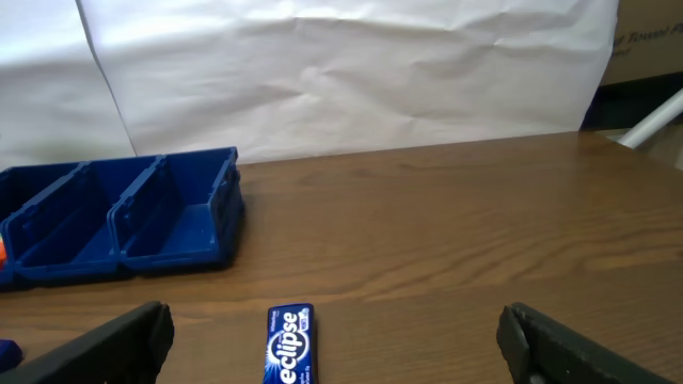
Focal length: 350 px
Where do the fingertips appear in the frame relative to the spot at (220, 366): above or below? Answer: above
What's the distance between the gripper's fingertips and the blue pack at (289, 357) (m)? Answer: 0.181 metres
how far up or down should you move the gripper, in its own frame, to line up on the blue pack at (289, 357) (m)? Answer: down: 0.150 metres
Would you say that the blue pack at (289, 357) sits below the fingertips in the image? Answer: yes
